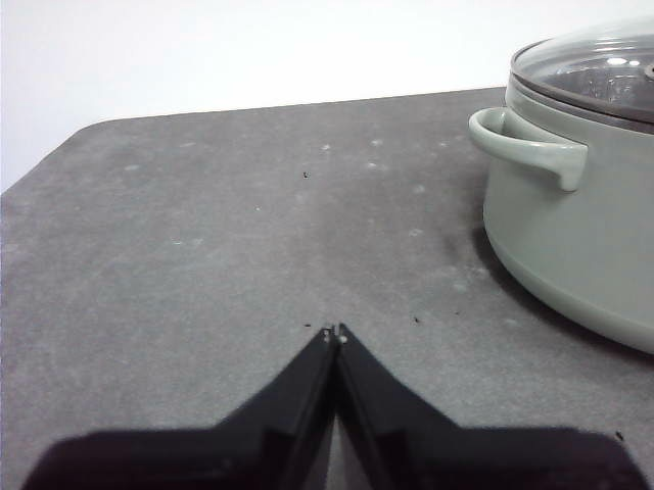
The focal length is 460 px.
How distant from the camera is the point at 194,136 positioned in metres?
0.664

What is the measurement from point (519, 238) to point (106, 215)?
1.267ft

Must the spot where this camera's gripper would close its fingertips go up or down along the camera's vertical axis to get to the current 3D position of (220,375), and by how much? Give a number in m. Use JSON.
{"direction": "down", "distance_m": 0.051}

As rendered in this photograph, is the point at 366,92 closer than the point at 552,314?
No

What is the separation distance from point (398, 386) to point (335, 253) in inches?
11.42

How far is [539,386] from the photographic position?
258 millimetres

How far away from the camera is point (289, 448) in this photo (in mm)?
70

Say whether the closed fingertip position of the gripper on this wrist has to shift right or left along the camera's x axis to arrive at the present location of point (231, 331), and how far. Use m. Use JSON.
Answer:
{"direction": "left", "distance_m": 0.069}

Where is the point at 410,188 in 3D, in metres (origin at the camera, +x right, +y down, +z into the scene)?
(0.077, -0.059, 0.473)

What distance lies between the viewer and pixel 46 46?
0.687 meters

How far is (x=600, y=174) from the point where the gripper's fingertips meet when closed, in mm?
169

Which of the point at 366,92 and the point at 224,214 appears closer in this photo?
the point at 224,214

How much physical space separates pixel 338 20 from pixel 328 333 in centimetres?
69.0

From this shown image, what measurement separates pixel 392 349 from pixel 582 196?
0.450 feet

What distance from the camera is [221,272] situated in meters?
0.369

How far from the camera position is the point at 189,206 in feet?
1.541

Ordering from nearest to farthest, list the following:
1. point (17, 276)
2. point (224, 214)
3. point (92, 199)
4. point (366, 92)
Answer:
point (17, 276)
point (224, 214)
point (92, 199)
point (366, 92)

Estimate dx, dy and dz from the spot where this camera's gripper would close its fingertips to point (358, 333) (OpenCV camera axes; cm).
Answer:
(1.5, 3.0, 17.0)

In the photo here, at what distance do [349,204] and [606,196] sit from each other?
255mm

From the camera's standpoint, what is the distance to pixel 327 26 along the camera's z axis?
0.709m

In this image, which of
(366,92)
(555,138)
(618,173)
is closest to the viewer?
(618,173)

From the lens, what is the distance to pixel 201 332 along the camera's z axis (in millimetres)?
312

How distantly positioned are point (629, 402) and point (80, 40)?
2.599 feet

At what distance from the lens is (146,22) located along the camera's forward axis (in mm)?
685

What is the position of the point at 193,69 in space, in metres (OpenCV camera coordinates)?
(-0.220, -0.275, 0.726)

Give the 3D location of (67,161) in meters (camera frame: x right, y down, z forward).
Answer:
(-0.347, -0.110, 0.606)

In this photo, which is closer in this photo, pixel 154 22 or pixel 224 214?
pixel 224 214
